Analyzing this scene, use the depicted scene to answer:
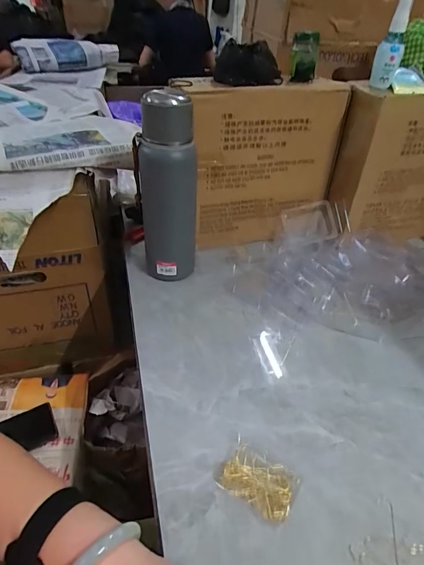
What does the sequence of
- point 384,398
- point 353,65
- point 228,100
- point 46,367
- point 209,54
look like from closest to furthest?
1. point 384,398
2. point 228,100
3. point 353,65
4. point 46,367
5. point 209,54

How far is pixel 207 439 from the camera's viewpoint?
1.271 feet

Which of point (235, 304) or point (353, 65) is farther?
point (353, 65)

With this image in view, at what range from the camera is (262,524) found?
12.64 inches

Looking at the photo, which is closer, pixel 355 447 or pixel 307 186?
pixel 355 447

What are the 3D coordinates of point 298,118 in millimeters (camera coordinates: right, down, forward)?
(141, -269, 588)

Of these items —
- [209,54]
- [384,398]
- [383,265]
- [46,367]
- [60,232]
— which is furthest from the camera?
[209,54]

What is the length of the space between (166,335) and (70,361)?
1.576 ft

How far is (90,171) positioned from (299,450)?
51.2cm

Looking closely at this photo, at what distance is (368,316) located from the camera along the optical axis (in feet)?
1.83

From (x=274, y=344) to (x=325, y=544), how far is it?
236 millimetres

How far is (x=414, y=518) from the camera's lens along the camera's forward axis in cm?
33.8

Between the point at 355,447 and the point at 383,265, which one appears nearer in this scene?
the point at 355,447

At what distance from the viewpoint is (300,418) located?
0.41 meters

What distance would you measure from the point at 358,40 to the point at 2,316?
0.93 m

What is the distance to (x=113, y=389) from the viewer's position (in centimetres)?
80.0

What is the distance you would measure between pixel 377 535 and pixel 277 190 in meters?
0.54

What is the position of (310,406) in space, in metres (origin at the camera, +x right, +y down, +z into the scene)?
(0.117, 0.147, 0.428)

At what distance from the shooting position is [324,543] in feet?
1.04

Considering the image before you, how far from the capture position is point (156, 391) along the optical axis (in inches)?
17.15

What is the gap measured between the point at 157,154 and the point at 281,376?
0.34m

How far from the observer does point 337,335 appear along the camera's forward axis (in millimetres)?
527

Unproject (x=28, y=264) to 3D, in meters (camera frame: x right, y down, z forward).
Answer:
(-0.353, -0.034, 0.691)
